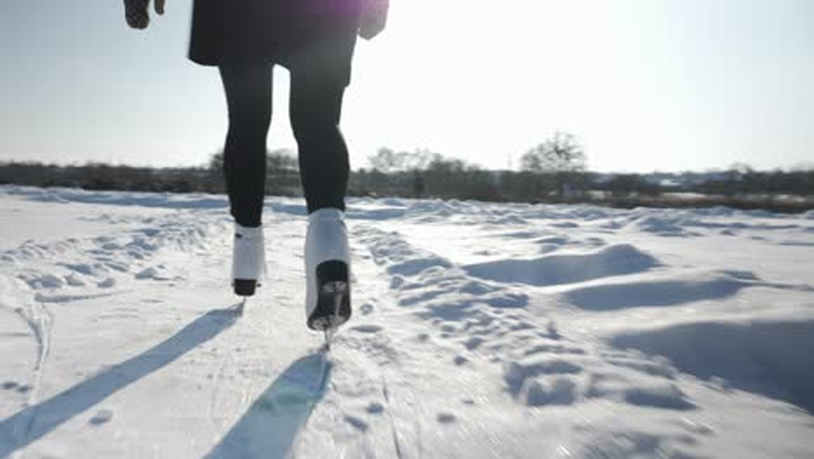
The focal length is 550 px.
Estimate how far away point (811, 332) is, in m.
1.103
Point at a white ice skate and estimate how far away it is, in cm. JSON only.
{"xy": [327, 272], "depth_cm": 119.0}
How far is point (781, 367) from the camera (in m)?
1.062
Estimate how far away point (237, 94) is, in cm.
146.9
